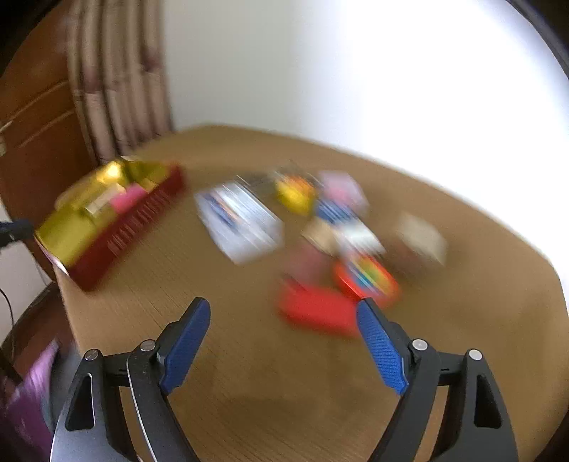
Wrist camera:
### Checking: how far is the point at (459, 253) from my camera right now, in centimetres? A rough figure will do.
Approximately 23 cm.

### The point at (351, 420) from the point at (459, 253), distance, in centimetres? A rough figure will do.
Approximately 25 cm.

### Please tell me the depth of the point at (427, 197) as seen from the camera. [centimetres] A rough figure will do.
Approximately 32 cm.

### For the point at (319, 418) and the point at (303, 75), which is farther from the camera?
The point at (303, 75).

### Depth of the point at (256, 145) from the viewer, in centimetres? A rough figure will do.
Approximately 42 cm.

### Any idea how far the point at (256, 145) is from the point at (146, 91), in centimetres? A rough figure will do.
Approximately 85 cm.

